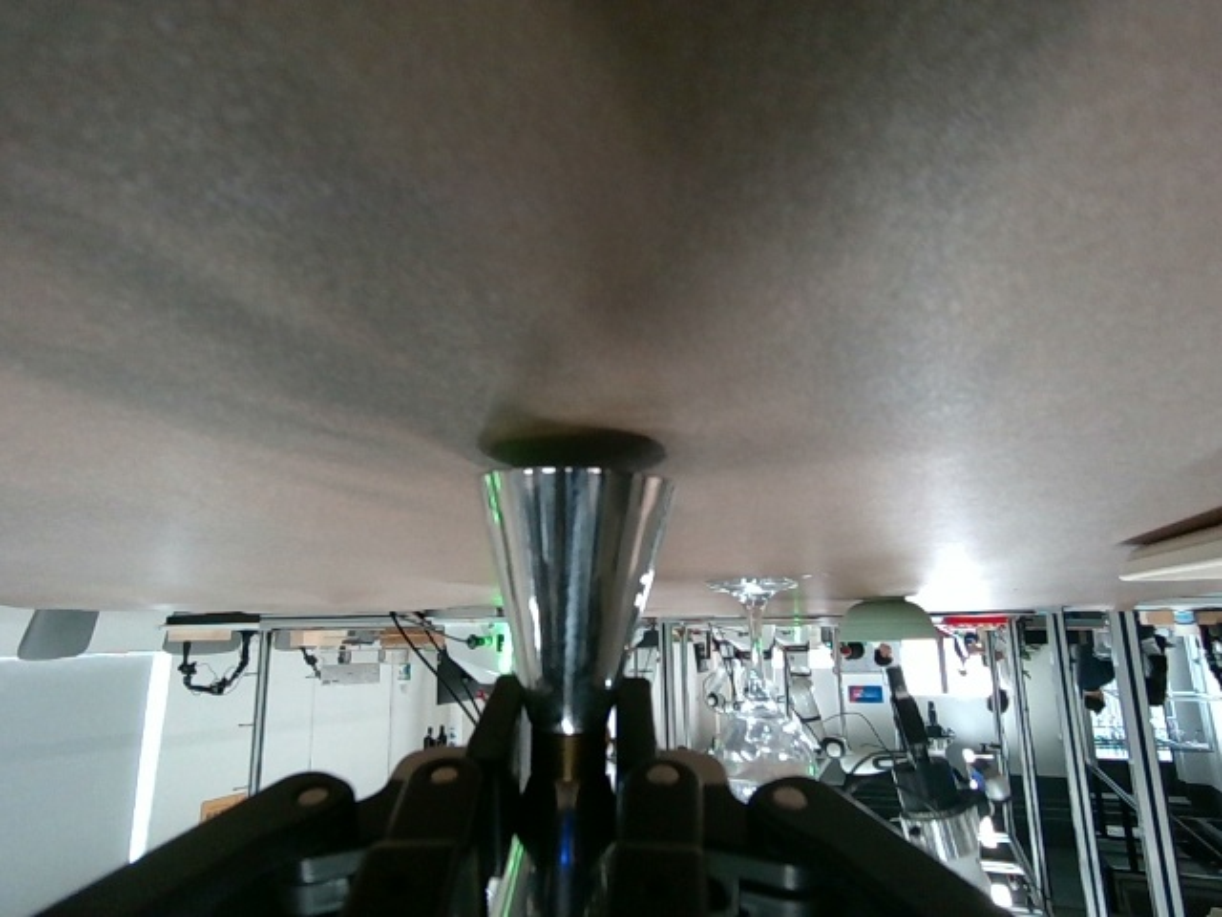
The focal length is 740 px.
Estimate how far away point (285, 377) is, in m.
0.10
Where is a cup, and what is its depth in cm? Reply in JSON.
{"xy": [571, 574], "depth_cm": 13.1}
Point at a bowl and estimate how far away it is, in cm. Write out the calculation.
Location: (888, 623)
Endpoints: (841, 619), (930, 619)
Apparent size = 930 - 841 = 89 px
True size ≈ 11.8 cm
Distance = focal length · true size / apparent size = 740 · 11.8 / 89 = 98.1 cm
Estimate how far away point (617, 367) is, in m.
0.10
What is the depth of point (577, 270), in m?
0.07
